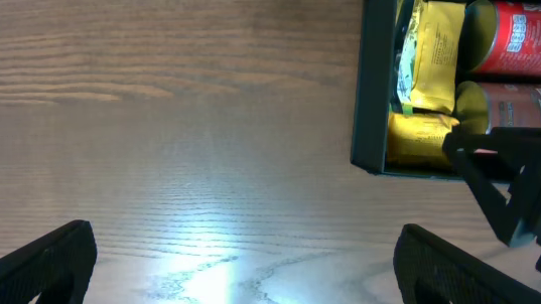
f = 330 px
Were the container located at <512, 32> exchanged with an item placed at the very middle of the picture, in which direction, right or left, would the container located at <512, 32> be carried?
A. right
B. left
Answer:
B
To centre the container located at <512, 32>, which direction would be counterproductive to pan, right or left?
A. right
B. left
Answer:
B
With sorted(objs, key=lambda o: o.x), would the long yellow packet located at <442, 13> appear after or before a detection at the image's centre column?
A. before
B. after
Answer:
B
